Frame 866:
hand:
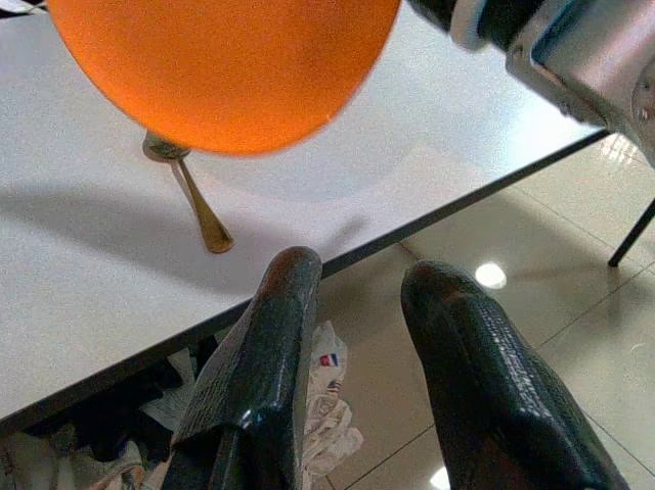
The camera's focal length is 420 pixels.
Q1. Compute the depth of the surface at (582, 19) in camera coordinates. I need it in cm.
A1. 15.3

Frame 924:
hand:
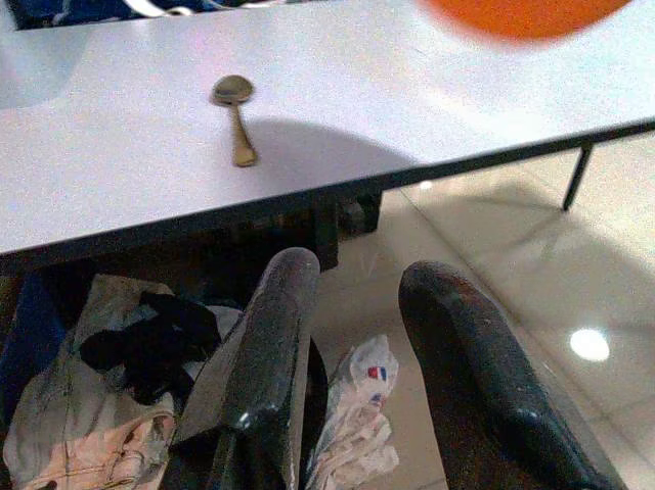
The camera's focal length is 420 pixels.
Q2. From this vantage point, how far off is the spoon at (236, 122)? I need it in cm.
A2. 39.1

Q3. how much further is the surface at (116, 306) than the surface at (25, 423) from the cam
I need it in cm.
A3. 16.8

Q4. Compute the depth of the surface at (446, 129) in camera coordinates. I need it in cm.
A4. 37.1

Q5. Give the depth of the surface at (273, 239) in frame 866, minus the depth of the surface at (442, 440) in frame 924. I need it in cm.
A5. 22.2

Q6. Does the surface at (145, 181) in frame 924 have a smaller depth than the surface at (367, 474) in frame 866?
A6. Yep.

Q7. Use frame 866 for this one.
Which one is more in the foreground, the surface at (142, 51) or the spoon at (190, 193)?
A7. surface at (142, 51)

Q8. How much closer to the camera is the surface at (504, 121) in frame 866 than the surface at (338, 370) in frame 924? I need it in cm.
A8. 55.5

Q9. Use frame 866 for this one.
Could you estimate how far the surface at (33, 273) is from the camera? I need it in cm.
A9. 27.8

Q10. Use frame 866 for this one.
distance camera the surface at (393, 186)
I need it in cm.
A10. 34.3

